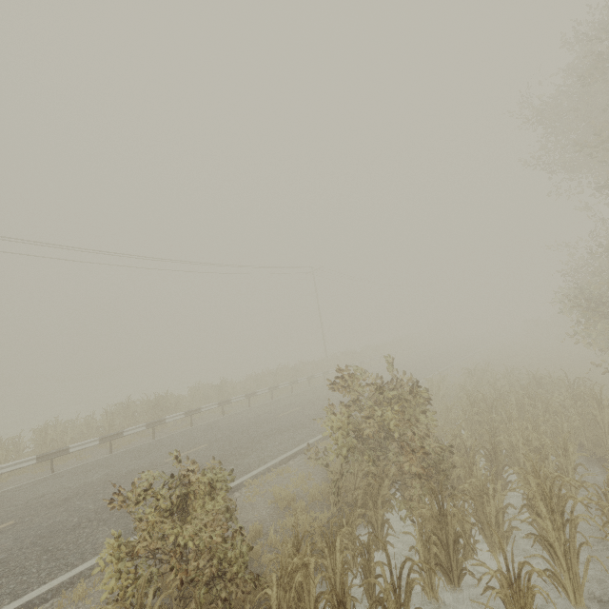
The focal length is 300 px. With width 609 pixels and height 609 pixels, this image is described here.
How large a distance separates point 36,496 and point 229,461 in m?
5.93

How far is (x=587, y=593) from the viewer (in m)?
5.14

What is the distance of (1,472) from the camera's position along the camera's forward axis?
10.6m

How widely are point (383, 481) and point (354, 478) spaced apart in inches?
41.7

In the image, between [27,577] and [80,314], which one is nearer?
[27,577]

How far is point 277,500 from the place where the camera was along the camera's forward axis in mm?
7926

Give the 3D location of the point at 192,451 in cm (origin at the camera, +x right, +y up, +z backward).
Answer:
(-441, -580, -1202)

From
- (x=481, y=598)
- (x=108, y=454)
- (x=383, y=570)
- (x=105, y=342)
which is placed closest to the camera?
(x=383, y=570)

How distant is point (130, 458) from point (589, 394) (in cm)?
1653

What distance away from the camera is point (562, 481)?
217 inches

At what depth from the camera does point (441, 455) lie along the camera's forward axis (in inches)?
300

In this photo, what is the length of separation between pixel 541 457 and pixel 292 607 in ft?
22.7

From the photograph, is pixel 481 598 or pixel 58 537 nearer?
pixel 481 598

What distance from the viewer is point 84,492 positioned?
946 centimetres

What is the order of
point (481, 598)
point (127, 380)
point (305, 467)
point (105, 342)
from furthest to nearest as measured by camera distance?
point (105, 342), point (127, 380), point (305, 467), point (481, 598)

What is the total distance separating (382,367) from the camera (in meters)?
29.1

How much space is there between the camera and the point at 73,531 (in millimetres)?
7512

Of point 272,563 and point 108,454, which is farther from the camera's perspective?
point 108,454

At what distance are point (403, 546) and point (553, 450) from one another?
4574 mm

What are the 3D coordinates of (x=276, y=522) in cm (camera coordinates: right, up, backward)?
(-68, -531, -741)

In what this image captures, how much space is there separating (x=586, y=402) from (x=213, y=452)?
13.6 meters
